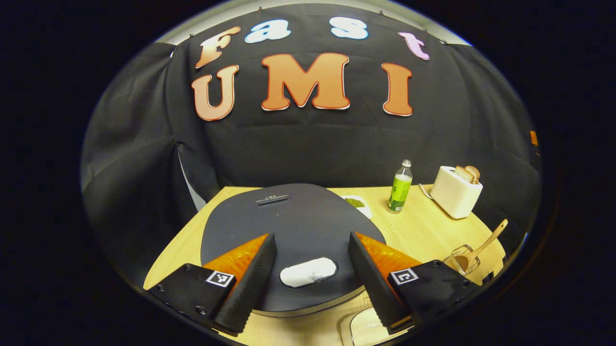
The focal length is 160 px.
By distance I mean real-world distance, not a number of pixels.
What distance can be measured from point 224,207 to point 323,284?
19.4cm

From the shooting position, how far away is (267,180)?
2.447ft

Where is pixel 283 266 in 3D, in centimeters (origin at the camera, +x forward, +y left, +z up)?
(12.5, 2.4, -10.0)

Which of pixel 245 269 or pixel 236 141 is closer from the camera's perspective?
pixel 245 269

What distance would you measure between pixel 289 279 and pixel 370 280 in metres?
0.074

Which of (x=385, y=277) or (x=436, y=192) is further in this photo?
(x=436, y=192)

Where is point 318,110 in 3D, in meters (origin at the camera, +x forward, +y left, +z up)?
(0.568, -0.040, 0.302)

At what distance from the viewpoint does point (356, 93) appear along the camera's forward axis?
1.716 feet

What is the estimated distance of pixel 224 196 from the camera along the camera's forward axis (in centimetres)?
63.5

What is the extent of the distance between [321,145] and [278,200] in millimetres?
456

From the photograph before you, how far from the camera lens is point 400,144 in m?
0.605

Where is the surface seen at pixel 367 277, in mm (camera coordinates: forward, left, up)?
(83, -43, -83)

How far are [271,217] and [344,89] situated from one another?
59.6 centimetres

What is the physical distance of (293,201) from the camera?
0.769 ft

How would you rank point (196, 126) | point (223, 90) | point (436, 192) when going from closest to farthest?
point (436, 192) < point (223, 90) < point (196, 126)

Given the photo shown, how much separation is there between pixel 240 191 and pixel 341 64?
799mm

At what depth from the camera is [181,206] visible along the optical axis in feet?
2.365

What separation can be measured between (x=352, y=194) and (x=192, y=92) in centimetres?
103.8

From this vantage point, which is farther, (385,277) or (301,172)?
(301,172)

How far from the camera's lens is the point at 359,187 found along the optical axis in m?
0.715

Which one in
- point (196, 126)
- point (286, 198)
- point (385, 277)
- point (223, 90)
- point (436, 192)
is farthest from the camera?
point (196, 126)

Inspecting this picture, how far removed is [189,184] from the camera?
2.621 feet

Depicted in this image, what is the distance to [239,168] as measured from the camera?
75.7 cm
